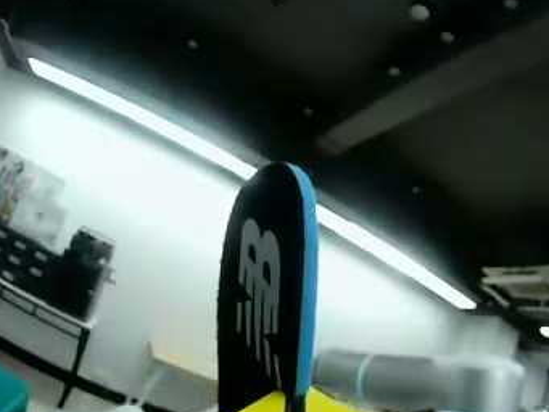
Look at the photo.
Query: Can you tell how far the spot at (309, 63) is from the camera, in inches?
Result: That's 103.8 in.
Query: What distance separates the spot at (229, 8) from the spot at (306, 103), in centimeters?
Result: Estimated: 116.5 cm.
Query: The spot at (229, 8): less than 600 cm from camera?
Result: yes
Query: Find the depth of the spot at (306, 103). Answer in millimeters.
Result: The camera is 3104 mm from the spot at (306, 103).
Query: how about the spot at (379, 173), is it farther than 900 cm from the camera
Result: no
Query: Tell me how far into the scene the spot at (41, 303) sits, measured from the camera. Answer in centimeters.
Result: Its depth is about 202.2 cm.
